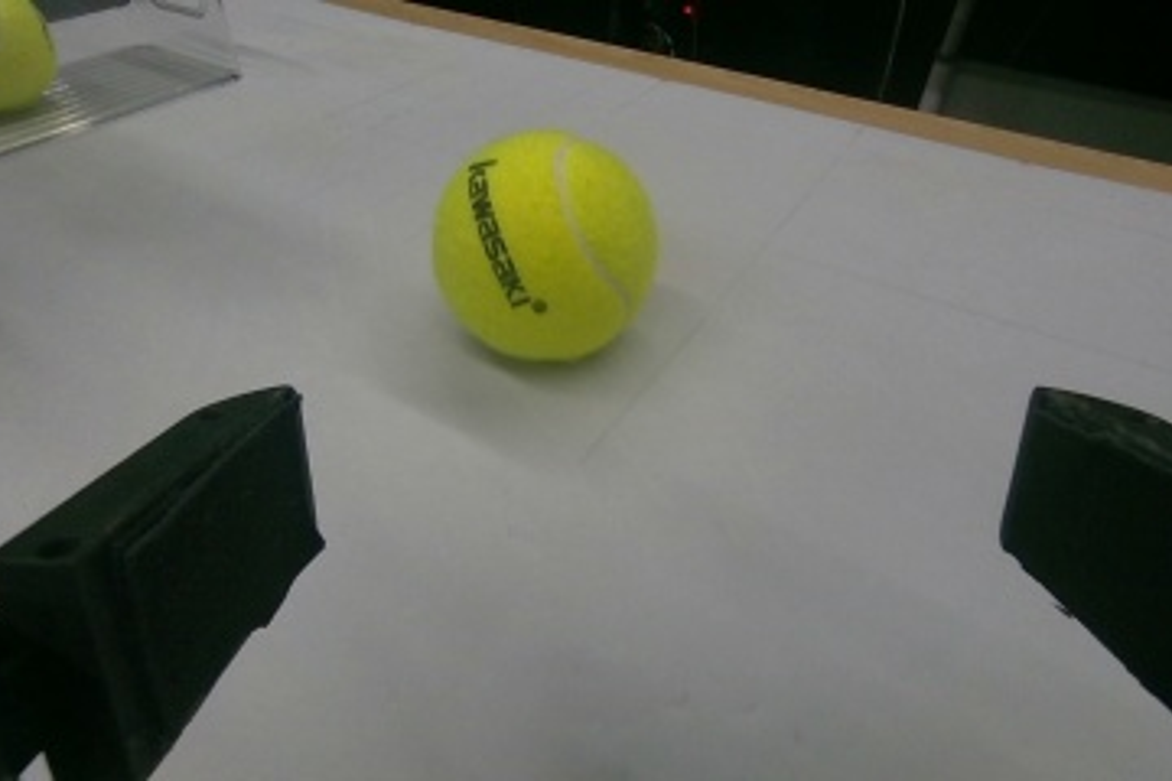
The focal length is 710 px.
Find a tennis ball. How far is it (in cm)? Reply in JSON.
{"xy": [545, 248], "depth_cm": 17.7}
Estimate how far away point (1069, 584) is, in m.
0.081
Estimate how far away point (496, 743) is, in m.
0.136
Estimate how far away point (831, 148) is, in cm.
34.9
